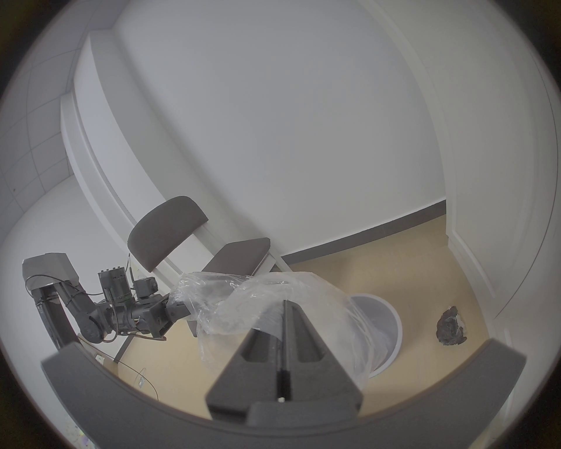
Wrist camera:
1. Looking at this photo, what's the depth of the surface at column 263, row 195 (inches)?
about 32.0 in
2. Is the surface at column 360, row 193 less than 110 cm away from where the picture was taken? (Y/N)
Y
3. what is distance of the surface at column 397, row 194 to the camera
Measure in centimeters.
about 59.7 cm
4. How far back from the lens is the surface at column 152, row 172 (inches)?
about 23.9 in
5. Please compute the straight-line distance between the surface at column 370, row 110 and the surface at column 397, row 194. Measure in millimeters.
about 398 mm
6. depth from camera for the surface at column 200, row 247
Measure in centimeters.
about 77.2 cm
